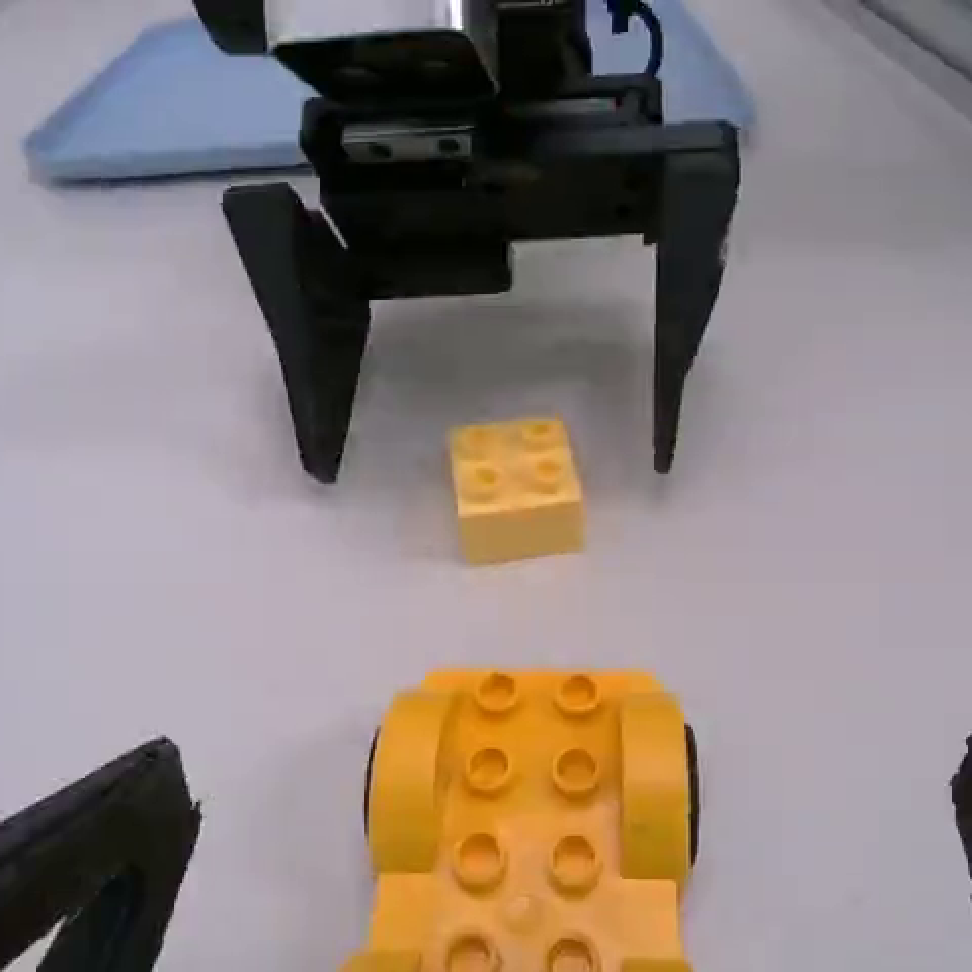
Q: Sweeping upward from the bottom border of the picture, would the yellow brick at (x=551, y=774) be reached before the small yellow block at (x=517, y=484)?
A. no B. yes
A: B
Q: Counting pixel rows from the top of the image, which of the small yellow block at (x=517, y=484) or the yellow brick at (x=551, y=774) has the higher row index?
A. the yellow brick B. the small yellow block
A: A
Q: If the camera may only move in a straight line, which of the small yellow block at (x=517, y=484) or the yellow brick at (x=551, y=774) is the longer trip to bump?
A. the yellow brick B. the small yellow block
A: B
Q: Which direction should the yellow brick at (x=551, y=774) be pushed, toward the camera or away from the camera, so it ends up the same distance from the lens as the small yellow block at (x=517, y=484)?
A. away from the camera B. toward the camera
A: A
